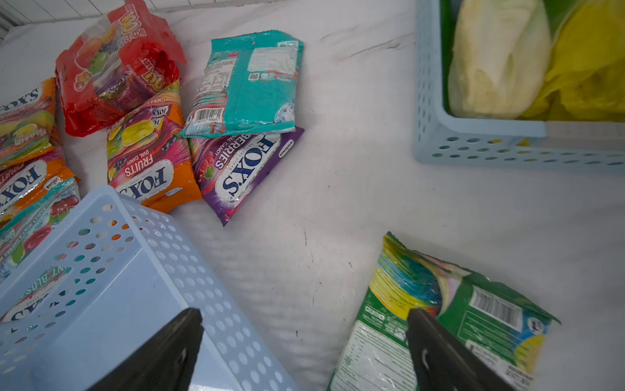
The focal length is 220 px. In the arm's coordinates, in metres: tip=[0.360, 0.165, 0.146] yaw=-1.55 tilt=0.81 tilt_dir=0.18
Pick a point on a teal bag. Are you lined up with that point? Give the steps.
Teal bag: at (244, 102)
Spot straight below the gripper: (327, 295)
Error right in the picture ≈ -0.083 m
Error up in the picture ≈ 0.190 m
Picture right, in the arm's axes = (cos(yaw), sin(yaw)) = (cos(-1.55), sin(-1.55)) = (0.021, -1.000)
Picture up, in the arm's axes = (-sin(yaw), cos(yaw)) = (1.000, 0.021)
Move = error right × picture right + error up × picture up = -0.083 × (0.021, -1.000) + 0.190 × (1.000, 0.021) = (0.188, 0.087) m
Goal = tip + move = (0.360, 0.165) + (0.188, 0.087) = (0.548, 0.252) m
Distance to move = √(0.188² + 0.087²) = 0.207 m
Lined up (within 0.02 m)? 0.207 ≥ 0.02, so no
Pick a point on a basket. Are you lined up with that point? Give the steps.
Basket: at (137, 273)
Spot straight below the gripper: (327, 295)
Error right in the picture ≈ -0.220 m
Error up in the picture ≈ 0.019 m
Picture right, in the arm's axes = (cos(yaw), sin(yaw)) = (cos(-1.55), sin(-1.55)) = (0.021, -1.000)
Picture up, in the arm's axes = (-sin(yaw), cos(yaw)) = (1.000, 0.021)
Move = error right × picture right + error up × picture up = -0.220 × (0.021, -1.000) + 0.019 × (1.000, 0.021) = (0.014, 0.220) m
Goal = tip + move = (0.360, 0.165) + (0.014, 0.220) = (0.374, 0.385) m
Distance to move = √(0.014² + 0.220²) = 0.220 m
Lined up (within 0.02 m)? 0.220 ≥ 0.02, so no
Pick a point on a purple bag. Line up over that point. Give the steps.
Purple bag: at (233, 160)
Spot straight below the gripper: (327, 295)
Error right in the picture ≈ -0.099 m
Error up in the picture ≈ 0.132 m
Picture right, in the arm's axes = (cos(yaw), sin(yaw)) = (cos(-1.55), sin(-1.55)) = (0.021, -1.000)
Picture up, in the arm's axes = (-sin(yaw), cos(yaw)) = (1.000, 0.021)
Move = error right × picture right + error up × picture up = -0.099 × (0.021, -1.000) + 0.132 × (1.000, 0.021) = (0.130, 0.102) m
Goal = tip + move = (0.360, 0.165) + (0.130, 0.102) = (0.490, 0.267) m
Distance to move = √(0.130² + 0.102²) = 0.165 m
Lined up already (within 0.02 m)? 0.165 ≥ 0.02, so no
